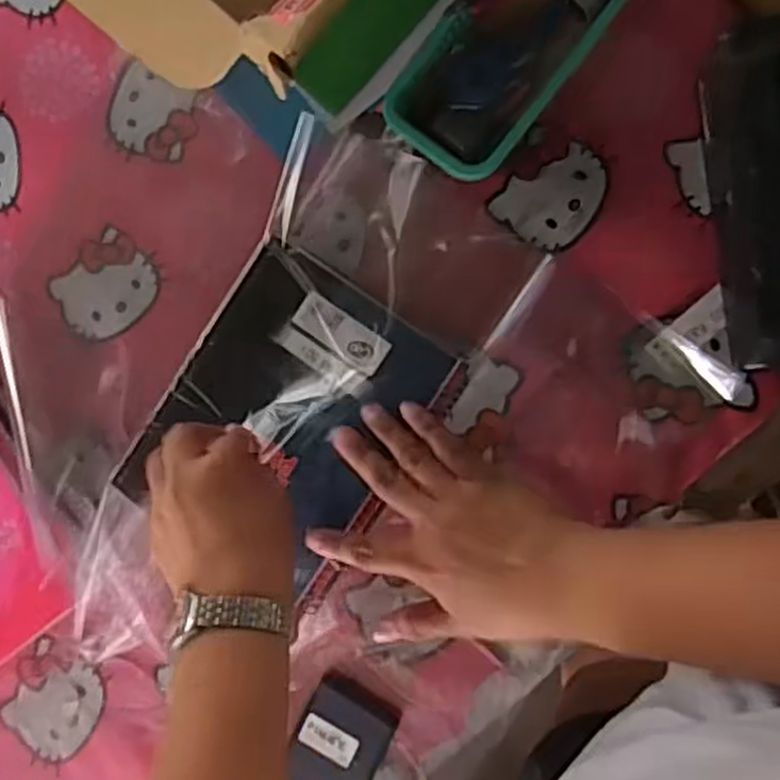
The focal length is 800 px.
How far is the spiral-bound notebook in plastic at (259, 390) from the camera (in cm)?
51.4
